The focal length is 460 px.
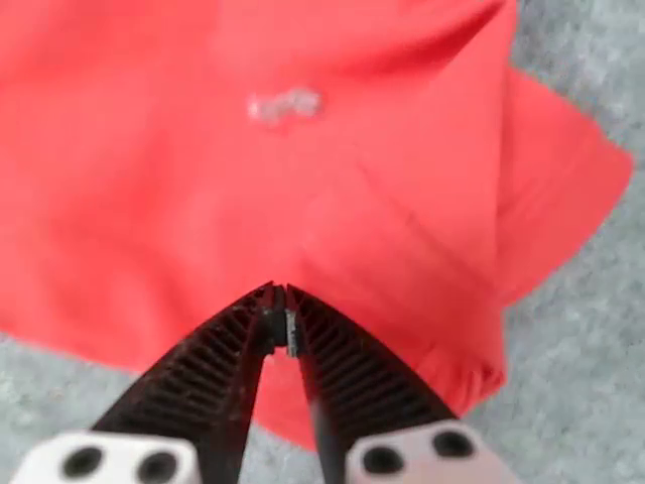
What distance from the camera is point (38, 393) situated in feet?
0.601

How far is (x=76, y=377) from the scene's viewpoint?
0.589 ft

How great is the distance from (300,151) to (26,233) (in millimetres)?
94

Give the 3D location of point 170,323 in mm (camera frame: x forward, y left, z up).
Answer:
(161, 51, -31)

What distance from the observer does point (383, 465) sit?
76 mm

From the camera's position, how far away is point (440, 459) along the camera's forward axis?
0.074 meters

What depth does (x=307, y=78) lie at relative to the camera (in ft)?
0.421

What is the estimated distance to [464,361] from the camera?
161mm

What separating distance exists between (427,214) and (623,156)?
60 mm

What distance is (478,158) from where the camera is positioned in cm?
13.2

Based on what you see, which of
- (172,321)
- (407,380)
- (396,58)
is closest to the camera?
(407,380)

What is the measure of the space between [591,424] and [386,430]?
5.91 inches

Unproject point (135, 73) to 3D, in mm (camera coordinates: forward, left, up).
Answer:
(130, 51, 46)

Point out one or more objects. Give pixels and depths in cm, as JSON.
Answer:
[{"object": "red shirt", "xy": [182, 182], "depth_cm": 14.2}]

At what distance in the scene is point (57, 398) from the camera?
0.604ft

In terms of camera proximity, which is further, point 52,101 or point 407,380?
point 52,101

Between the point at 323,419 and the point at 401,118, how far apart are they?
85 millimetres
